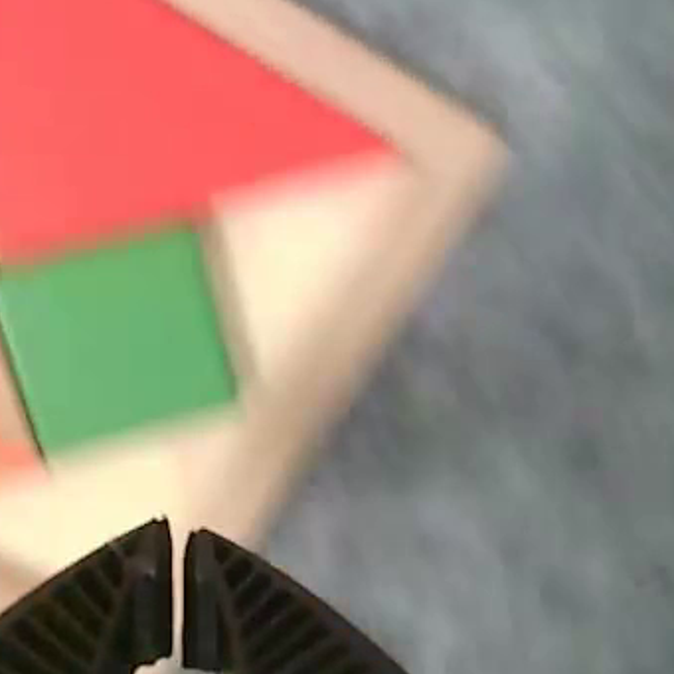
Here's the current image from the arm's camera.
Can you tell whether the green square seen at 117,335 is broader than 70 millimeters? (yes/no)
No.
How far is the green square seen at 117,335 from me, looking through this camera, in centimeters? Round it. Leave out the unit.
15
